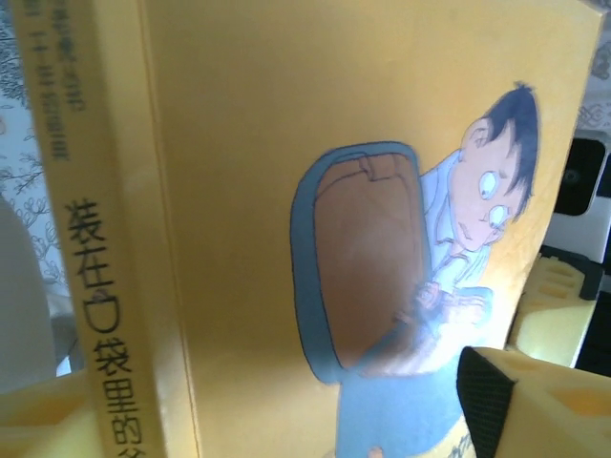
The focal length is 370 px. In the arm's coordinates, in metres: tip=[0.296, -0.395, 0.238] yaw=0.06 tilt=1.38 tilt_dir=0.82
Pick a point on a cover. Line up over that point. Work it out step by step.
Cover: at (286, 191)
Going straight down, the gripper lands at: (315, 365)
Error right in the picture ≈ -0.036 m
Error up in the picture ≈ 0.032 m
Picture right, in the arm's axes = (cos(yaw), sin(yaw)) = (cos(0.06), sin(0.06)) = (0.998, 0.060)
Picture up, in the arm's axes = (-sin(yaw), cos(yaw)) = (-0.060, 0.998)
Move = error right · picture right + error up · picture up = -0.036 · (0.998, 0.060) + 0.032 · (-0.060, 0.998) = (-0.038, 0.030) m
New position = tip + move = (0.296, -0.395) + (-0.038, 0.030) = (0.258, -0.365) m
Length of the move = √((-0.038)² + 0.030²) = 0.048 m
Lined up already (within 0.02 m)? 0.048 ≥ 0.02, so no
